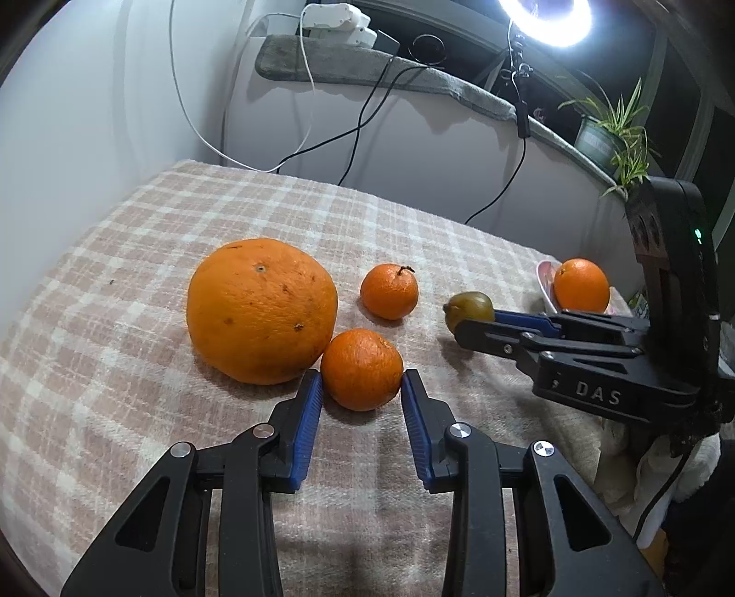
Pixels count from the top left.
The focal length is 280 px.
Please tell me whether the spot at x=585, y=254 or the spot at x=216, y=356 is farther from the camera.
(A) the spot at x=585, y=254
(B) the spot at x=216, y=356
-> A
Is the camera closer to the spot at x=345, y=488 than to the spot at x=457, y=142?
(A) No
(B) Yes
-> B
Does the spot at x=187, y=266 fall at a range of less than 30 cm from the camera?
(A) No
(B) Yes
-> B
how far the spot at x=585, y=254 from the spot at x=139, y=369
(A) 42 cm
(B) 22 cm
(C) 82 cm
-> C
